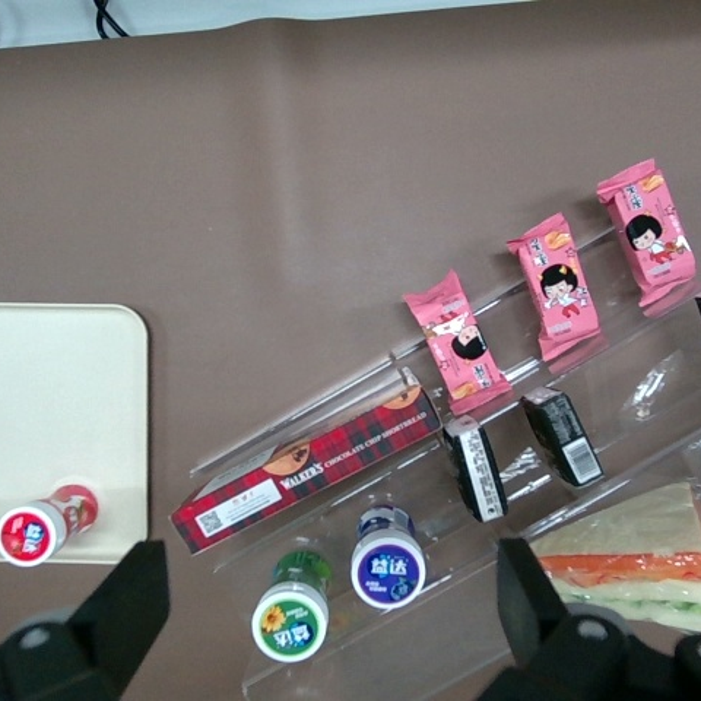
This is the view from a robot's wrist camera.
For the tool to point directly at the wrapped sandwich, does it move up or down in the camera picture? -> down
How far forward, along the gripper's axis, is the wrapped sandwich from the tips of the jaws, in centimeters? -> 19
Is the gripper more to the left than the wrapped sandwich is? Answer yes or no. -> Yes
How far ahead, along the approach direction, is the red tartan box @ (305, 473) from the gripper fingers, in centimeters? -> 30
side-to-side offset of the red tartan box from fingertips
Give it in centimeters. Use signs: + is right. -> -5
